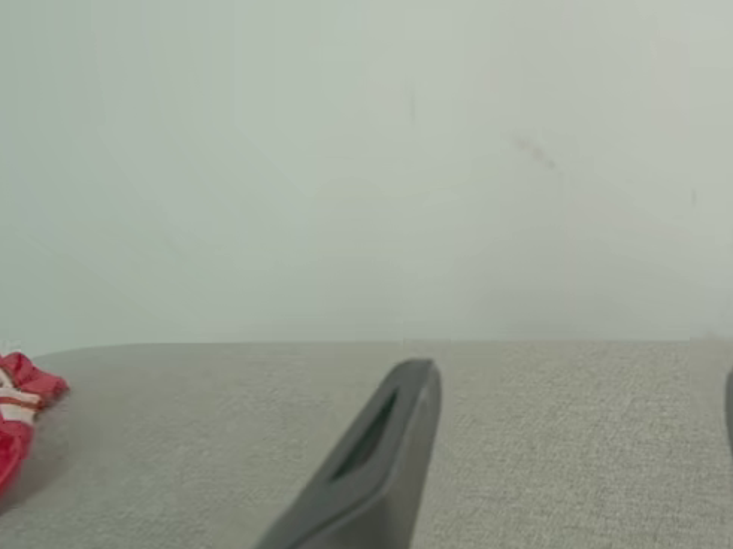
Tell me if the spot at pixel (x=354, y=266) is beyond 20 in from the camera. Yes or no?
Yes.
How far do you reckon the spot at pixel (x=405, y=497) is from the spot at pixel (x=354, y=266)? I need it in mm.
Approximately 651 mm.
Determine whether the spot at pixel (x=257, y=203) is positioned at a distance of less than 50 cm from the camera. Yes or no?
No.
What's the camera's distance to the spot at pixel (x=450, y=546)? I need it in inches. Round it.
Approximately 11 in.
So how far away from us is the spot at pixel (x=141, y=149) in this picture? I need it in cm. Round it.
Approximately 83 cm.
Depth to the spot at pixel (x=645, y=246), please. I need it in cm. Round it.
Approximately 58 cm.
